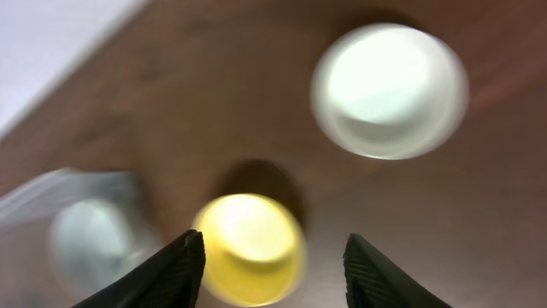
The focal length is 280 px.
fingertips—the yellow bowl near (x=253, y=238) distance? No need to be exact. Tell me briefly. 0.25 m.
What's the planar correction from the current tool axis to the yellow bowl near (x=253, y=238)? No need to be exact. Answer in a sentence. It's 0.02 m left and 0.16 m down in the gripper's frame.
